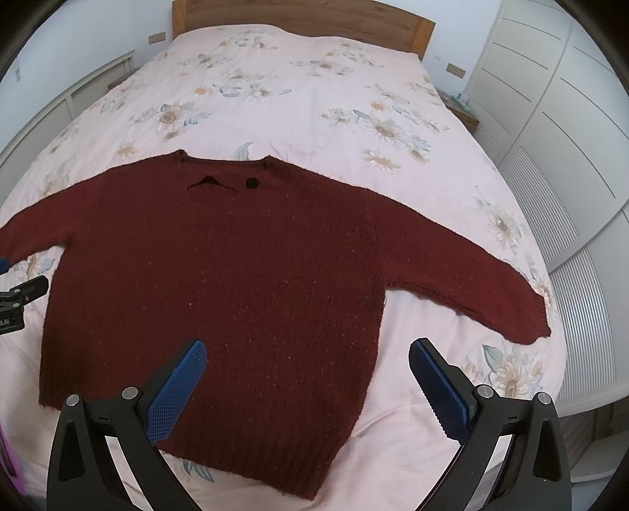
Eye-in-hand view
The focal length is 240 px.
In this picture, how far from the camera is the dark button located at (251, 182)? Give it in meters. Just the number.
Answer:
0.354
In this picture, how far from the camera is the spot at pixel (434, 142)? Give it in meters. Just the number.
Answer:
0.565
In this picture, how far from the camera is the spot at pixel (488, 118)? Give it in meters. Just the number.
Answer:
1.124
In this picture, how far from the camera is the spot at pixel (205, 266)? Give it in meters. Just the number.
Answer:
0.281
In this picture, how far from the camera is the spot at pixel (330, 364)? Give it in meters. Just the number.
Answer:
0.250
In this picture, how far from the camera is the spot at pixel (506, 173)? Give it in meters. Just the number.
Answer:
1.061
